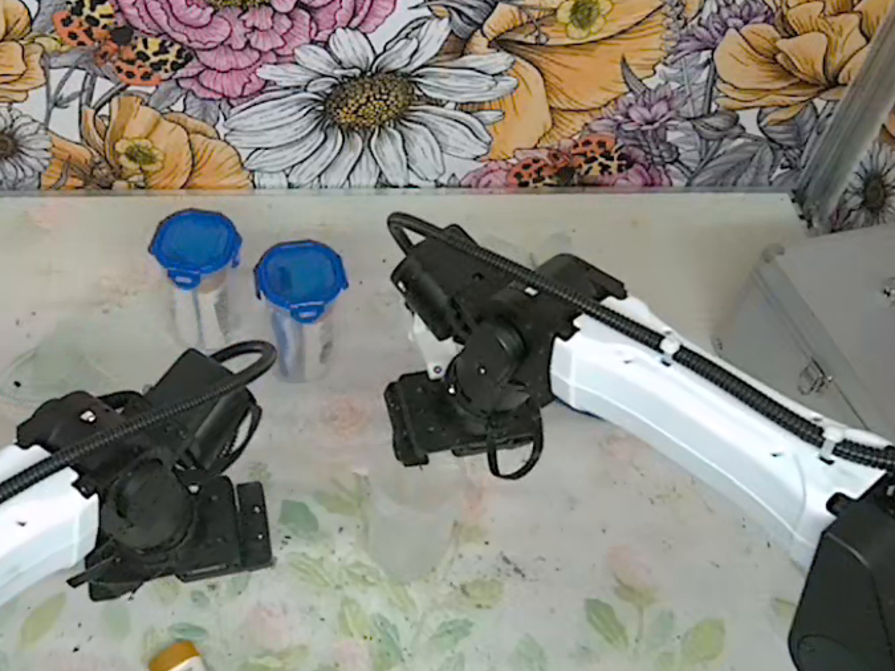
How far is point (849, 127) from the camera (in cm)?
117.4
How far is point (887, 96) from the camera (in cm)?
113.1
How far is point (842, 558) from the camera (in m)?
0.462
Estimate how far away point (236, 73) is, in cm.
114.3
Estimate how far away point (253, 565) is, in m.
0.732
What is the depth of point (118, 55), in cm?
112.5
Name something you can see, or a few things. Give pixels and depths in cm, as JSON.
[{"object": "blue lid on cup", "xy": [194, 244], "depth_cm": 99.8}]
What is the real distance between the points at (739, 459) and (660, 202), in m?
0.813
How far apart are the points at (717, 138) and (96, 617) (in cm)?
89.6
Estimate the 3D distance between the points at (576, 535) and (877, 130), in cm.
60.8
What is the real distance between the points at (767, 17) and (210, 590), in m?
0.833
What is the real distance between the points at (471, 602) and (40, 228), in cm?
65.9
